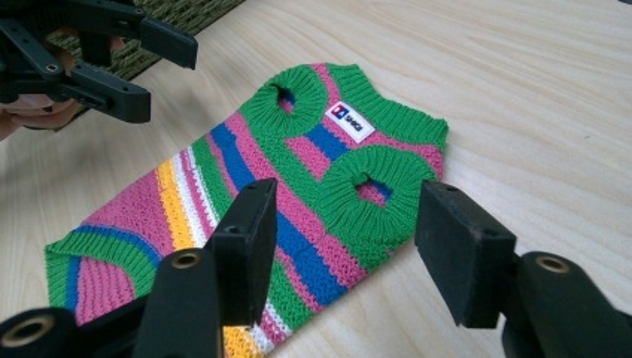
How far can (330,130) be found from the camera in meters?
0.212

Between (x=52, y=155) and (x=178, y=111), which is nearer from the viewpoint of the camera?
(x=178, y=111)

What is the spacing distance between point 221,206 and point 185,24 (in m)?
0.245

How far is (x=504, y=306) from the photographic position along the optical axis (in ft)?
0.235

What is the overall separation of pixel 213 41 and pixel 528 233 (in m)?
0.327

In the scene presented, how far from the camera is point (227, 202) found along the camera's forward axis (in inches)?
8.19

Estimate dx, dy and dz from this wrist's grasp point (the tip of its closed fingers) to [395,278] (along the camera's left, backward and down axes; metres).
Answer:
(-0.031, -0.047, 0.042)

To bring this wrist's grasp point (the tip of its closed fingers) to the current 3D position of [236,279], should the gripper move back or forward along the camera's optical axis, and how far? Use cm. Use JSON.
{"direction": "back", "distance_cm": 4.0}

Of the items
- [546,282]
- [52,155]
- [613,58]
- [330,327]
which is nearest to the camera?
[546,282]

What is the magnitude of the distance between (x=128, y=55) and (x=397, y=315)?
1.156ft

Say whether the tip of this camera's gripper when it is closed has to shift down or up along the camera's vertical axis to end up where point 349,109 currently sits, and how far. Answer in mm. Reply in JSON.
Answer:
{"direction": "up", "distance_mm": 52}

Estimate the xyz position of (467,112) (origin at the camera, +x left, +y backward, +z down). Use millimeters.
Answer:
(-93, -197, -40)

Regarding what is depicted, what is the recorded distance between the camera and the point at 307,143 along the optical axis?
21.3 centimetres

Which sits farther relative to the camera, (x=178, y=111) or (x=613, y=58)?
(x=178, y=111)

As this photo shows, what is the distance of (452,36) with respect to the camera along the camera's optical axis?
23.6cm

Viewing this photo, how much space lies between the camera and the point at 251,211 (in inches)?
3.22

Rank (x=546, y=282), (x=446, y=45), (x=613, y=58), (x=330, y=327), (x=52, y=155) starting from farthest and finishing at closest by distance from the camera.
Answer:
(x=52, y=155) → (x=446, y=45) → (x=613, y=58) → (x=330, y=327) → (x=546, y=282)

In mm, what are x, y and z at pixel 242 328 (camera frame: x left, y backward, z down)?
(36, -160, 75)

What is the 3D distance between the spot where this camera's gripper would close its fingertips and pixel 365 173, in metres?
0.074

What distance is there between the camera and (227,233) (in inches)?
2.79

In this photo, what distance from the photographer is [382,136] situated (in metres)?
0.198

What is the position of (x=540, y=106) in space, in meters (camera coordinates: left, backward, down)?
(-0.129, -0.184, -0.041)

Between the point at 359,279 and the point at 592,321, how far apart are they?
11.8 centimetres

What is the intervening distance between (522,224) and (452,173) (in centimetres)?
4.2

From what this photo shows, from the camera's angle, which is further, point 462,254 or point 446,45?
point 446,45

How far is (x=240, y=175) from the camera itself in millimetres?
213

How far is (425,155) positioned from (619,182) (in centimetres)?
8.8
